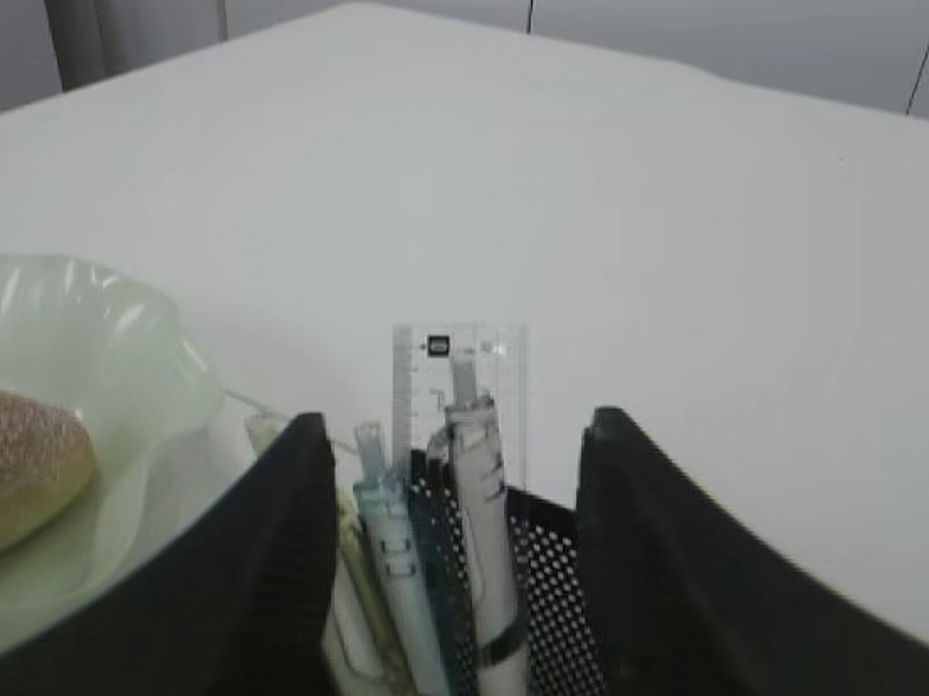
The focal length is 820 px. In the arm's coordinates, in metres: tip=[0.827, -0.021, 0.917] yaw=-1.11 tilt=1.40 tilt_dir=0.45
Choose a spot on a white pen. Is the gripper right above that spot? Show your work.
White pen: at (484, 535)
Where the gripper would land: (431, 664)
Offset right in the picture ≈ 0.010 m
Offset up in the picture ≈ 0.017 m
Picture right, in the arm's axes = (cos(yaw), sin(yaw)) = (cos(-1.11), sin(-1.11)) = (0.445, -0.896)
Picture up, in the arm's axes = (-sin(yaw), cos(yaw)) = (0.896, 0.445)
Move = offset right × picture right + offset up × picture up = 0.010 × (0.445, -0.896) + 0.017 × (0.896, 0.445) = (0.020, -0.001) m
New position = tip + move = (0.827, -0.021) + (0.020, -0.001) = (0.847, -0.022) m
Length of the move = √(0.020² + (-0.001)²) = 0.02002 m
Lined up (within 0.02 m)? 0.02002 ≥ 0.02, so no
